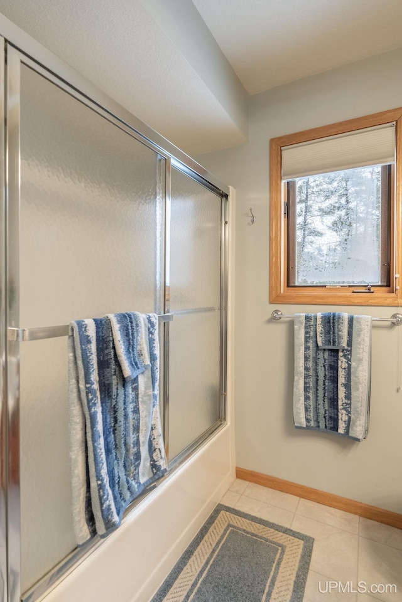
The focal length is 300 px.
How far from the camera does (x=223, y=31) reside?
4.62ft

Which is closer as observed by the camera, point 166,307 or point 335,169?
point 166,307

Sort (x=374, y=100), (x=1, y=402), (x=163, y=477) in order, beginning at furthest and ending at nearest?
(x=374, y=100) → (x=163, y=477) → (x=1, y=402)

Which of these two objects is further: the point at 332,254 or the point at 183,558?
the point at 332,254

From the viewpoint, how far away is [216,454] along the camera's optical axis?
5.59ft

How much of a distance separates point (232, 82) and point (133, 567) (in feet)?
7.31

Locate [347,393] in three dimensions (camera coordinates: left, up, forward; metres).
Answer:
(-0.75, -0.48, 1.56)

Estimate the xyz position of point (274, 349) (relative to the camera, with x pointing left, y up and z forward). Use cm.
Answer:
(-44, -29, 183)

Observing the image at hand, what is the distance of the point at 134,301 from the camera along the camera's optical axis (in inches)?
44.8

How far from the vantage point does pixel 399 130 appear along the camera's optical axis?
4.91 feet

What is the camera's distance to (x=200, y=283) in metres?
1.60

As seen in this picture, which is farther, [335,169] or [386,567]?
[335,169]

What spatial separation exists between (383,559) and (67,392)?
5.05ft

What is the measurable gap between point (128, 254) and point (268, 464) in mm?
1539

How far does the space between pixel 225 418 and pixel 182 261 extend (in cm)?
104

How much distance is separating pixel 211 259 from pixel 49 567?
1.41 metres

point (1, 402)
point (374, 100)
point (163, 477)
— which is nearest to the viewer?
point (1, 402)

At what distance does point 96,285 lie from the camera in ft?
3.29

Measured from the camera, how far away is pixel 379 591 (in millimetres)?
1195

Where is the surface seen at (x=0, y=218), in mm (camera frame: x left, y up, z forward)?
(459, 189, 697)

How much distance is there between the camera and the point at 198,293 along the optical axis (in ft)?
5.19

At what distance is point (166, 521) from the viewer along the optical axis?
4.12 ft

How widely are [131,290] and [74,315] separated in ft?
0.80
